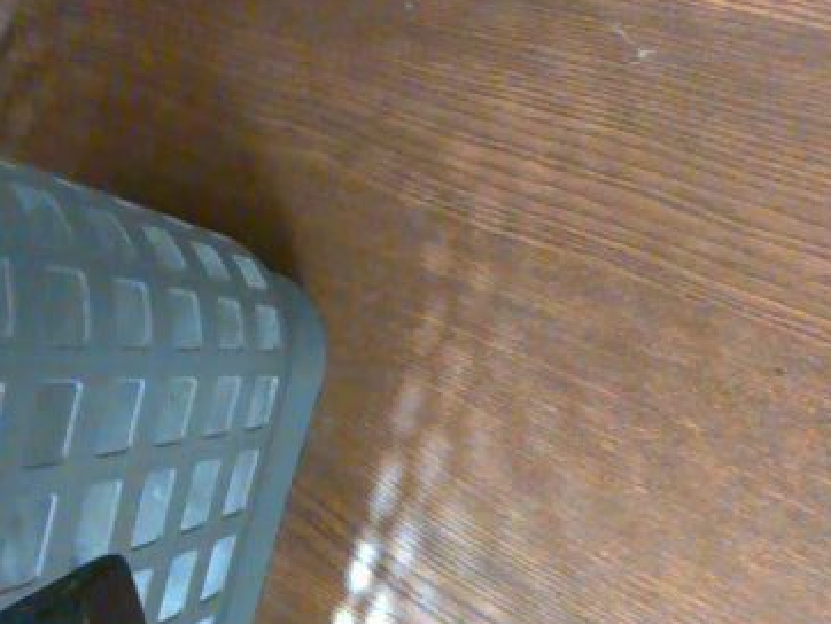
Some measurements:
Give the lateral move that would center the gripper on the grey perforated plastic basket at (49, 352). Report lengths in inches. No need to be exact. Just about 5 inches left.
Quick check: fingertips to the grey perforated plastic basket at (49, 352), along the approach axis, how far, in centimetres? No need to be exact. 10 centimetres forward.
